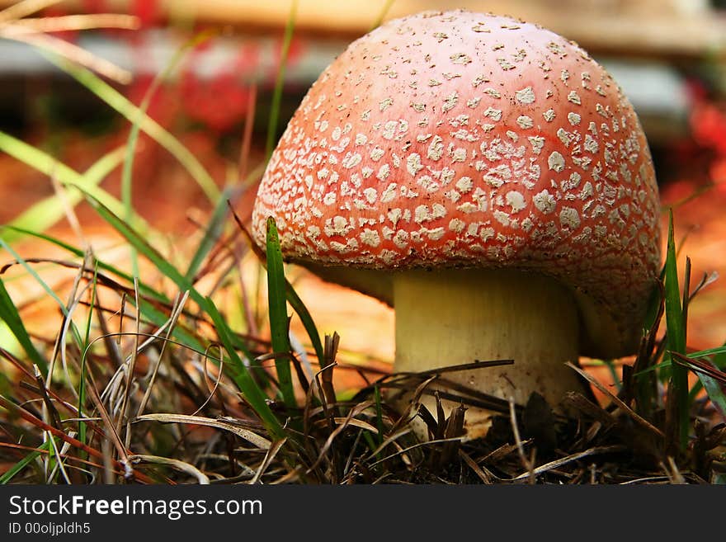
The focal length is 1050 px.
When the mushroom stem near (487, 333) and the fly agaric mushroom near (473, 199) are compared by camera distance, the farther is the mushroom stem.
The true width of the fly agaric mushroom near (473, 199) is 85 mm.
In reality, the mushroom stem near (487, 333) is 38 mm wide.
A string stretched from the fly agaric mushroom near (473, 199) to the mushroom stem near (487, 333) would measure 43 mm.
